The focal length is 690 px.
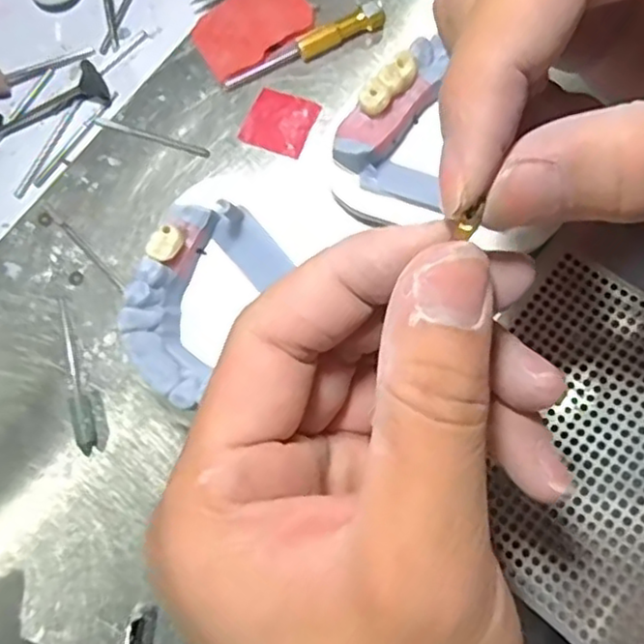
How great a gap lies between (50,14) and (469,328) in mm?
213

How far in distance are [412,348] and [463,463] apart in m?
0.023

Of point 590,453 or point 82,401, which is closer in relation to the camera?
point 590,453

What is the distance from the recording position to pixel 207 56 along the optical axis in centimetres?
24.7

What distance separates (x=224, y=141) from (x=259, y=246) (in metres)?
0.049

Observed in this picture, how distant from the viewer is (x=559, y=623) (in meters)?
0.188

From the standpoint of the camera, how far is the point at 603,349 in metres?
0.211

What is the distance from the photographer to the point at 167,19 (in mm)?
252

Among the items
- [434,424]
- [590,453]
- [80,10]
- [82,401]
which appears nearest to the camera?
[434,424]

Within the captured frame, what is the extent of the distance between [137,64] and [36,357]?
11.0 cm

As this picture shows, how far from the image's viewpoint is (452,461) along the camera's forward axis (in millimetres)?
124

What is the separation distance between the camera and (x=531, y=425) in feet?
0.506

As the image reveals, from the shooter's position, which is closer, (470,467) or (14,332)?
(470,467)

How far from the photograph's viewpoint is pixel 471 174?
12.0 cm

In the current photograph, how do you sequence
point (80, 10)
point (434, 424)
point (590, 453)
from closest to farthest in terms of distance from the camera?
point (434, 424) < point (590, 453) < point (80, 10)

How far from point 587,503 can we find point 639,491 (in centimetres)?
1.5

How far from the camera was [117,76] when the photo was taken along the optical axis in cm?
25.1

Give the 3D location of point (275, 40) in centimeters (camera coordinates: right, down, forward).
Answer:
(-1.7, -10.2, 24.3)

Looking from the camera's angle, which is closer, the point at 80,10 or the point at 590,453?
the point at 590,453

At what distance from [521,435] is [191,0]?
7.76 inches

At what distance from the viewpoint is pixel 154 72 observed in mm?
250

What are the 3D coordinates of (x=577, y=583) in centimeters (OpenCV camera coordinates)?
(7.1, 7.2, 19.0)

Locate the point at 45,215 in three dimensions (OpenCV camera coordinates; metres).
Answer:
(-0.096, -0.037, 0.244)
